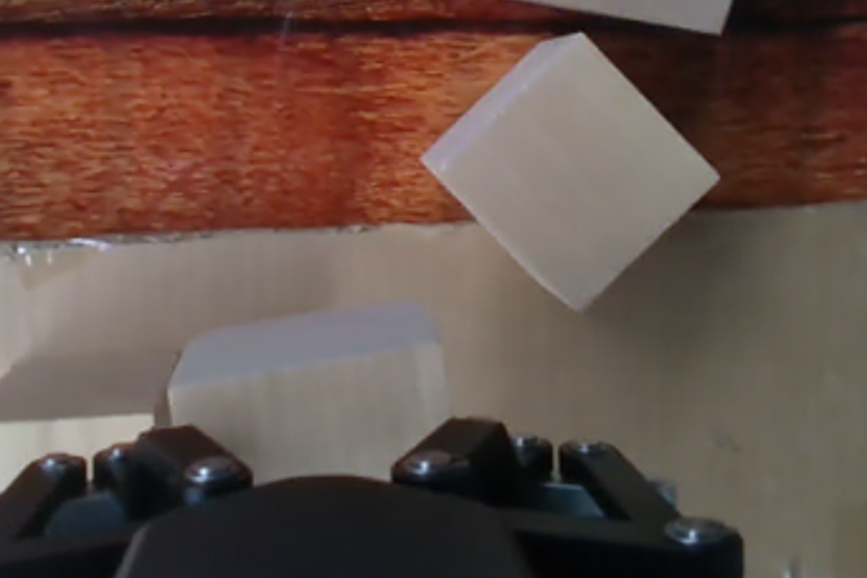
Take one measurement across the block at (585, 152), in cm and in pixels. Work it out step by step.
Real size ~ 6.0 cm
Edge pixels: (498, 237), (642, 98)
Size in pixels = sqrt((642 - 498)**2 + (237 - 98)**2) = 200 px
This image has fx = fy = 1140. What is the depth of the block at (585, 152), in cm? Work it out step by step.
Distance from the camera = focal length * real size / size in pixels = 1140 * 6.0 / 200 = 34.2 cm
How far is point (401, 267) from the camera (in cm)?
40.1
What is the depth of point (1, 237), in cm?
40.2
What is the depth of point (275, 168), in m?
0.401
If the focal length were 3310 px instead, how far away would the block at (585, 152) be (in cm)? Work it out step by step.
Distance from the camera = focal length * real size / size in pixels = 3310 * 6.0 / 200 = 99.3 cm
